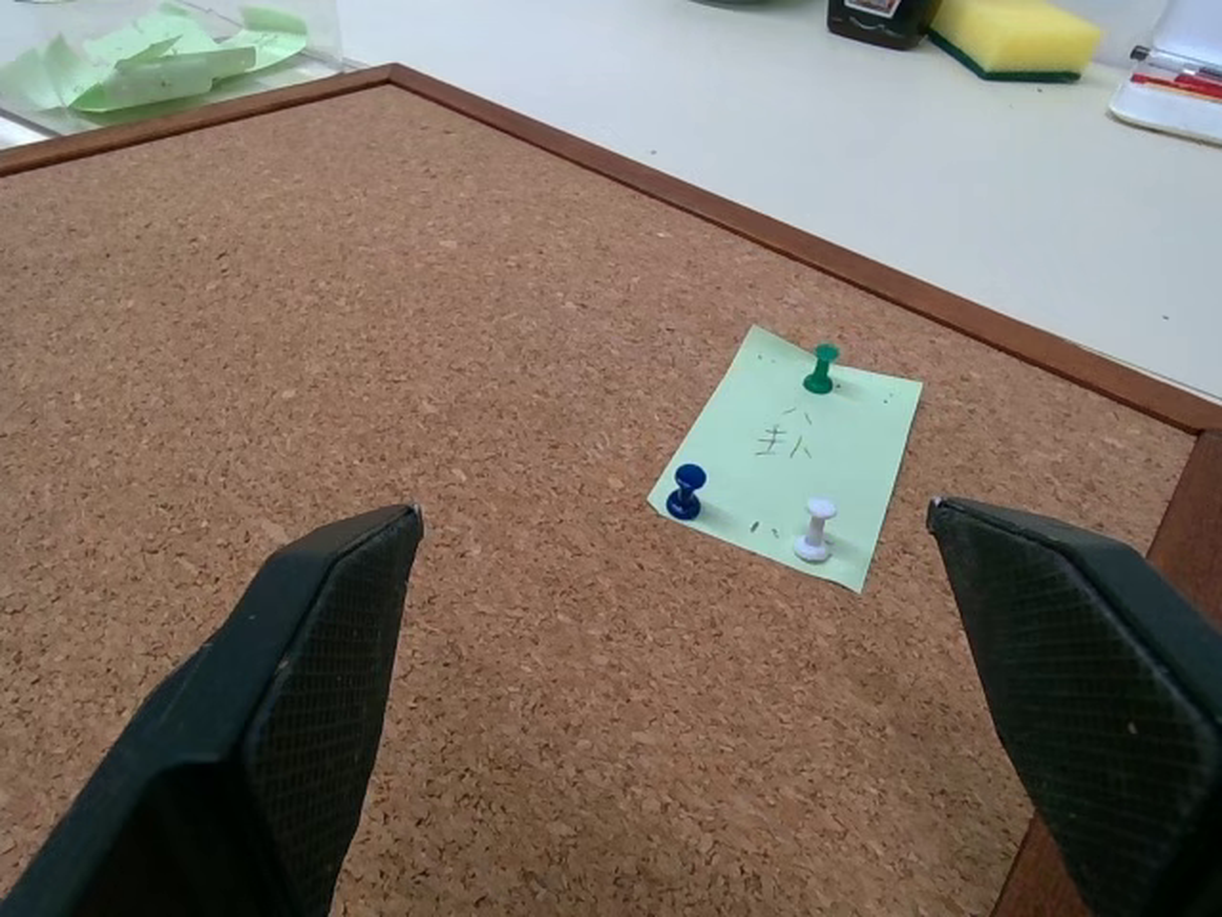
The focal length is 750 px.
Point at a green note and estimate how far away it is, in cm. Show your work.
Pixel: (793, 457)
Opposite edges: (699, 415), (892, 489)
Span in pixels = sqrt((892 - 699)^2 + (489 - 415)^2) = 207 px
True span ≈ 5.1 cm
Distance from the camera = focal length * true span / span in pixels = 750 * 5.1 / 207 = 18.5 cm
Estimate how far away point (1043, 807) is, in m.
0.075
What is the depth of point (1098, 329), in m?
0.265
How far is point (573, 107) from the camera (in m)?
0.387
